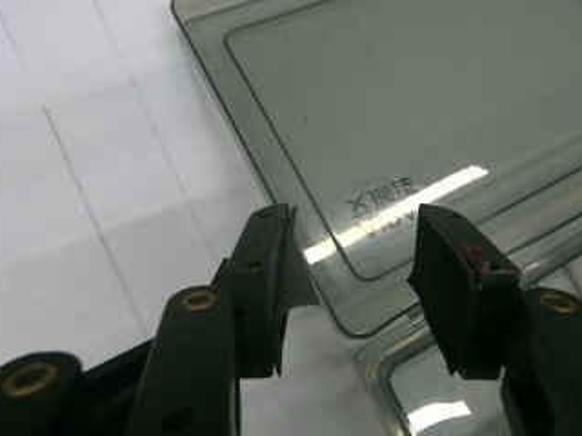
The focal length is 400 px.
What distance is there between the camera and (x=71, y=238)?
134mm

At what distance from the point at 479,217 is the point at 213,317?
0.404ft

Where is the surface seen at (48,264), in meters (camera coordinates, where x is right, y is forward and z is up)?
(-0.078, 0.131, -0.015)

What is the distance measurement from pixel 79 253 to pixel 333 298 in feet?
0.283

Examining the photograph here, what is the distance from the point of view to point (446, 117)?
15.9 cm

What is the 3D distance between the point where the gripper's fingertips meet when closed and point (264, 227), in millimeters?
31

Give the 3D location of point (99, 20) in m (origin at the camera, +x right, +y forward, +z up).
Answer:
(-0.071, 0.150, 0.073)

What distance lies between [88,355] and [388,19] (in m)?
0.169

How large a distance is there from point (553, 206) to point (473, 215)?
37mm

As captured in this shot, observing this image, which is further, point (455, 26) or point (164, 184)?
point (455, 26)

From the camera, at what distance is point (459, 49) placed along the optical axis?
6.52 inches

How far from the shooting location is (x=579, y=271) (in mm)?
150

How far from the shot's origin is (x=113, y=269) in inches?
5.26

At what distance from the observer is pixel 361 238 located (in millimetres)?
144

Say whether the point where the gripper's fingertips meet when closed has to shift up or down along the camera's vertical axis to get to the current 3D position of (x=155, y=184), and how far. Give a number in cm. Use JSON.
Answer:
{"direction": "up", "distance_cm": 1.9}

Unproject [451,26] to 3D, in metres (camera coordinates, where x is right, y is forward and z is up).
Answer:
(0.070, 0.168, 0.084)

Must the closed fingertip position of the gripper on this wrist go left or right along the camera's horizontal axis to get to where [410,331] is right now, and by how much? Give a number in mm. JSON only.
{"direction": "right", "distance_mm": 26}

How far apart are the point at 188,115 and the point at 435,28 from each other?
0.111 metres

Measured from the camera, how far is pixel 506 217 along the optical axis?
153 millimetres

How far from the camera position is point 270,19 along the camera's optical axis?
0.157m

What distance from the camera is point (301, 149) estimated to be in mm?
148

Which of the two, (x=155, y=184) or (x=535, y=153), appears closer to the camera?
(x=155, y=184)

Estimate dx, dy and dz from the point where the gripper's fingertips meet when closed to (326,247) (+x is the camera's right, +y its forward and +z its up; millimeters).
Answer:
(-4, 25, -3)

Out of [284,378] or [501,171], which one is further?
[501,171]
